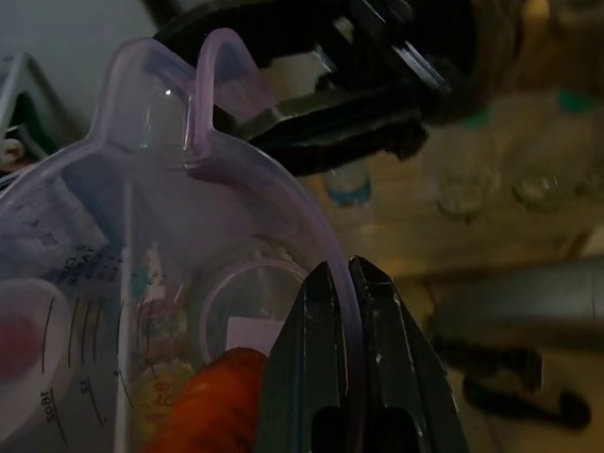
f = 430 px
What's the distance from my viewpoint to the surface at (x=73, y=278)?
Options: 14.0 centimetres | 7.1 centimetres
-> 14.0 centimetres
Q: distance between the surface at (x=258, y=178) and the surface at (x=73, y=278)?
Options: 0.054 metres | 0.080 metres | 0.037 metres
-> 0.080 metres
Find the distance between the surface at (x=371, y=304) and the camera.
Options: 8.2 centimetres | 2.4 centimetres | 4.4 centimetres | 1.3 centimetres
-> 8.2 centimetres
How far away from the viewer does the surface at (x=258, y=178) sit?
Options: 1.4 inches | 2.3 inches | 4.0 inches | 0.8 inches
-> 4.0 inches
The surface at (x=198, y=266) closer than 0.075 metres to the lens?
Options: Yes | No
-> No
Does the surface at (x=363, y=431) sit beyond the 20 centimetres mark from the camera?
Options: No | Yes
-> No
